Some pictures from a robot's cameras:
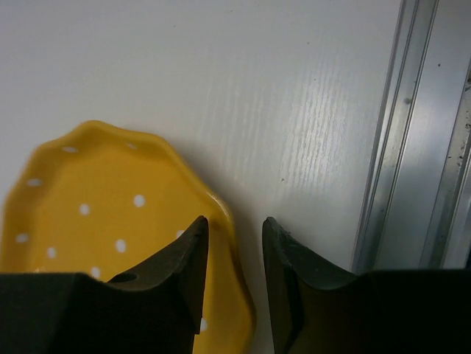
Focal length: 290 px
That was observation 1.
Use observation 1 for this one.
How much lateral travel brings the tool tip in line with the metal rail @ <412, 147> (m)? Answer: 0.082 meters to the right
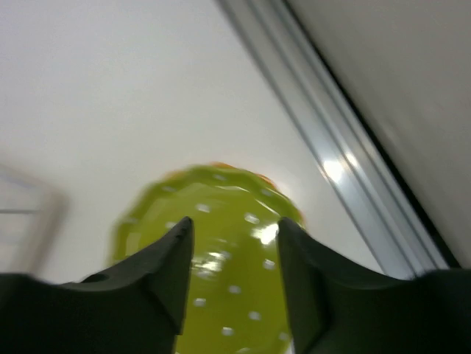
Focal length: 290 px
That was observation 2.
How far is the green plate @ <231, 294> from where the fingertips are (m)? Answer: about 0.148 meters
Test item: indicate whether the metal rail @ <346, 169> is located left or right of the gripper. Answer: right
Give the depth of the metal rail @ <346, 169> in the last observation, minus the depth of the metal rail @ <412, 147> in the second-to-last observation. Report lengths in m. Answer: 0.181 meters
